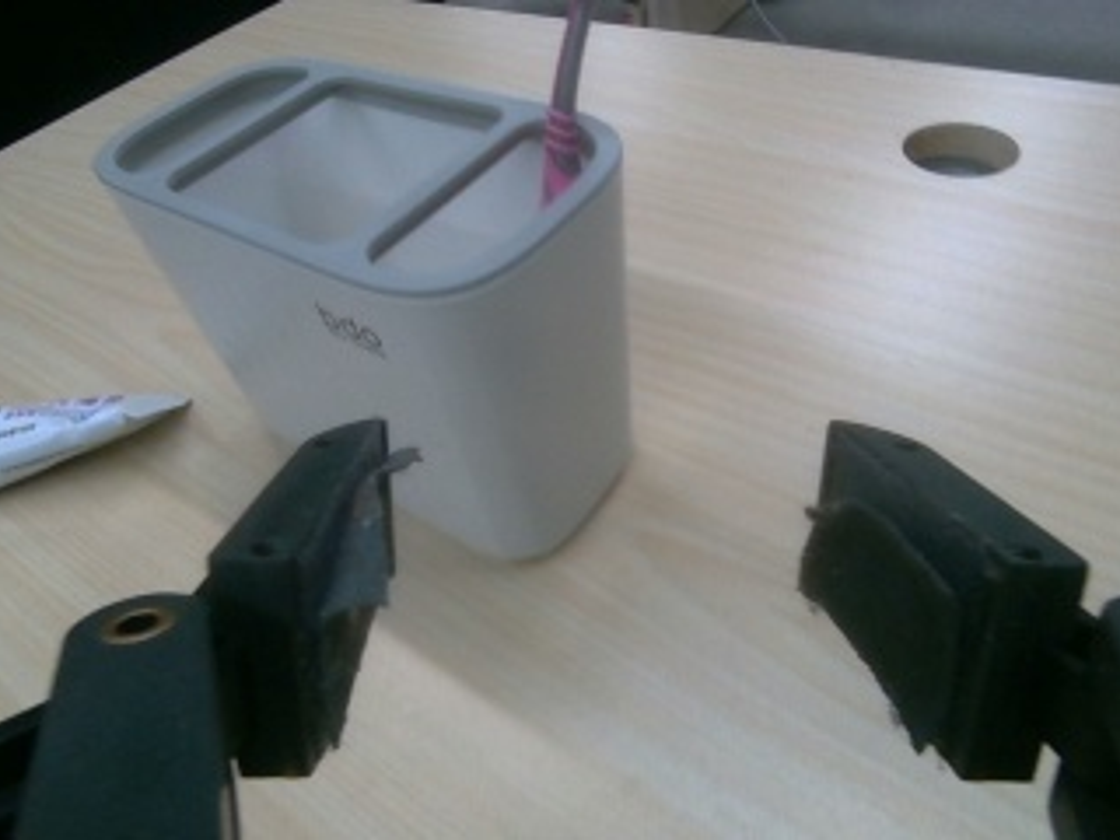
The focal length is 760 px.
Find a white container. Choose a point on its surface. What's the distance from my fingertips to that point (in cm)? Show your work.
Where the fingertips would meet: pixel (594, 464), depth: about 11.2 cm
White container: pixel (404, 299), depth: about 15.7 cm
Ahead = object depth - fingertip depth = 15.7 - 11.2 = 4.5 cm
Right of the fingertips: about -3.6 cm
Down from the fingertips: about -3.1 cm
Distance = sqrt(ahead^2 + right^2 + down^2) = sqrt(4.5^2 + (-3.6)^2 + (-3.1)^2) = 6.5 cm
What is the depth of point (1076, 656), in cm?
6.7
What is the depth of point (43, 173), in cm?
47.7
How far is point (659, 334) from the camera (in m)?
0.300
